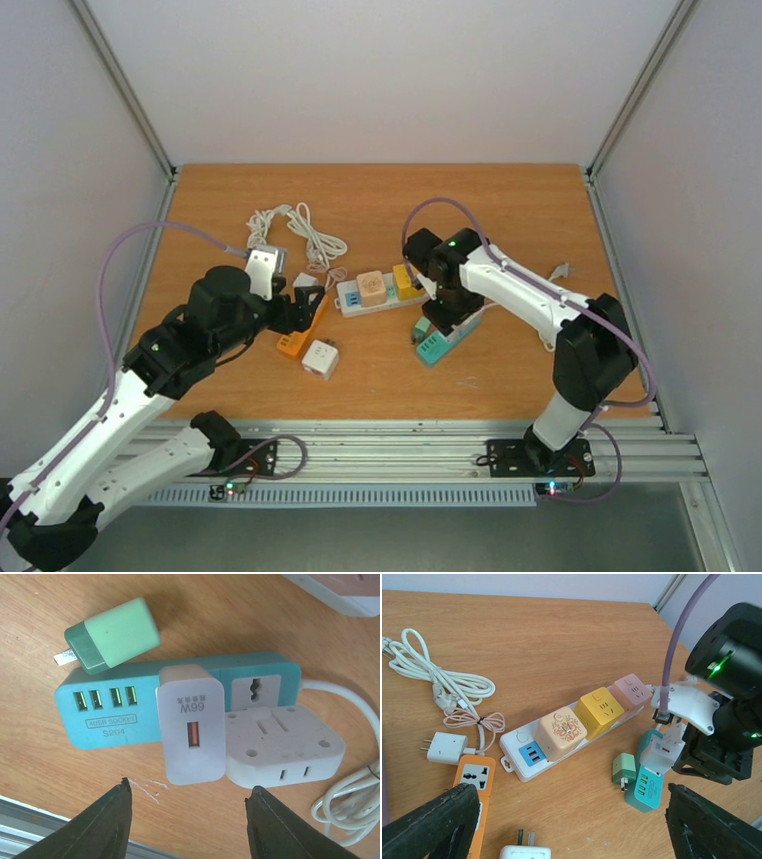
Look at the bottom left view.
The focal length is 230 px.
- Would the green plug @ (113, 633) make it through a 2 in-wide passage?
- Yes
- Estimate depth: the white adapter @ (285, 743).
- 0.125 m
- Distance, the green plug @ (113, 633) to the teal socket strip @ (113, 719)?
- 0.057 m
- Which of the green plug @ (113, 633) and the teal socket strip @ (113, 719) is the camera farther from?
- The teal socket strip
